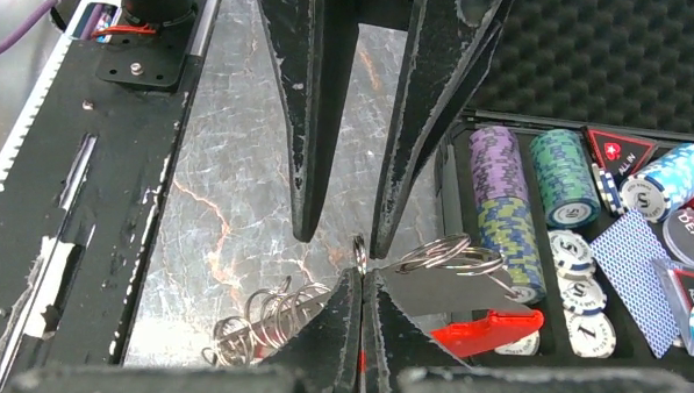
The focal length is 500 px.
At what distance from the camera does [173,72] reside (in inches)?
18.15

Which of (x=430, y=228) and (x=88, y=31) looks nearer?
(x=430, y=228)

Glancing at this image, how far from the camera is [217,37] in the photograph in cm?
50.7

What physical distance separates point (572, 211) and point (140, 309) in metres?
0.316

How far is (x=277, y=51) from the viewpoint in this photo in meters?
0.127

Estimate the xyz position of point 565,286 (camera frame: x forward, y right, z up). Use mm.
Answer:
(341, 153, -63)

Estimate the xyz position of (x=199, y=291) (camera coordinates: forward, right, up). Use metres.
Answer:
(0.361, -0.105, -0.068)

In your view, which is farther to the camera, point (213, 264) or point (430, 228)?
point (430, 228)

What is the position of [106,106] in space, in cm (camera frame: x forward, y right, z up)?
(44.1, -20.5, 7.6)

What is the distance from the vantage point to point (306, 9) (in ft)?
0.397

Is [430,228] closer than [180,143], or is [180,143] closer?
[430,228]

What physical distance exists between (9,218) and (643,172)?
46.9 cm

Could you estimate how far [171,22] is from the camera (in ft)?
1.599

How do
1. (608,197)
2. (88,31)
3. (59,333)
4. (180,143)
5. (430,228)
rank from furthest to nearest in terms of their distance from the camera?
(88,31) > (180,143) > (430,228) > (608,197) > (59,333)

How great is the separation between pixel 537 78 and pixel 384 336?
0.391 meters

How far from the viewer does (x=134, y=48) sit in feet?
1.547

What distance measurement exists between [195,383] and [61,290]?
1.227 ft

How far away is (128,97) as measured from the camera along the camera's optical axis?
0.451 meters

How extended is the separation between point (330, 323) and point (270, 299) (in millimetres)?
264

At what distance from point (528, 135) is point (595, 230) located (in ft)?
0.305

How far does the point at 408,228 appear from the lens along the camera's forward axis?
406 mm

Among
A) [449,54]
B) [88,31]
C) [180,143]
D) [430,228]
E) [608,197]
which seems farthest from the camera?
[88,31]

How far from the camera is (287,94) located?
0.132 metres
